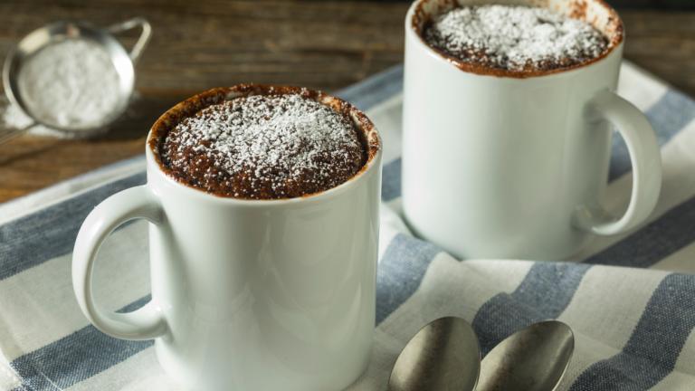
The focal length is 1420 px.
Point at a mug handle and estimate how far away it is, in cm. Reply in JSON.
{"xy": [89, 252], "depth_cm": 50.7}
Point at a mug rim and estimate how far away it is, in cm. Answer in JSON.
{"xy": [248, 90], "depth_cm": 55.7}
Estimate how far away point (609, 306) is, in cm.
59.5
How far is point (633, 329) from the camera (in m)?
0.586
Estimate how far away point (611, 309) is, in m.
0.594
